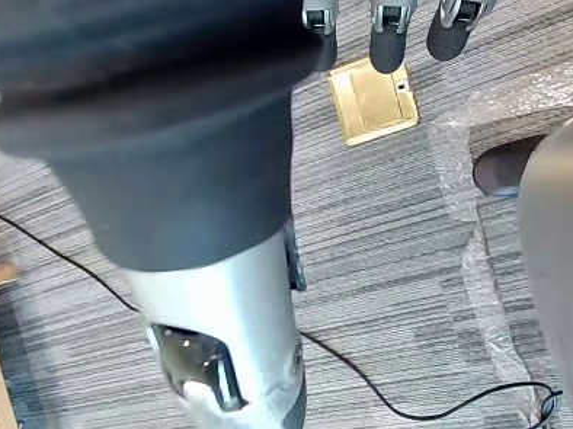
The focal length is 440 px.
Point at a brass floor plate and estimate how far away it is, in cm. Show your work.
Location: (375, 103)
Edge pixels: (336, 109), (409, 87)
Size in the image = √((409 − 336)² + (109 − 87)²) = 76 px
Real size ≈ 10.9 cm
Distance = focal length × real size ÷ size in the image = 440 × 10.9 ÷ 76 = 63.1 cm
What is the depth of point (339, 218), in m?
0.67
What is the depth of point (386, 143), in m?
0.64
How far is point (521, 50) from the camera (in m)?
0.56
